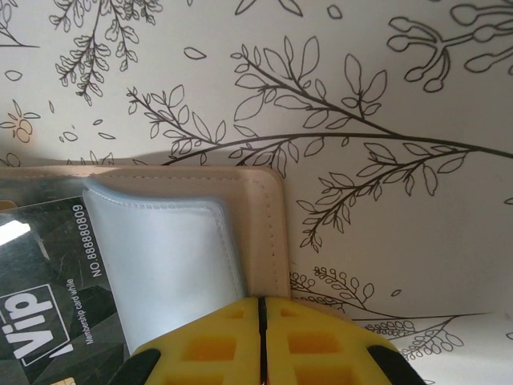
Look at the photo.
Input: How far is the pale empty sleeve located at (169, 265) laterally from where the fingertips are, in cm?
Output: 2.7 left
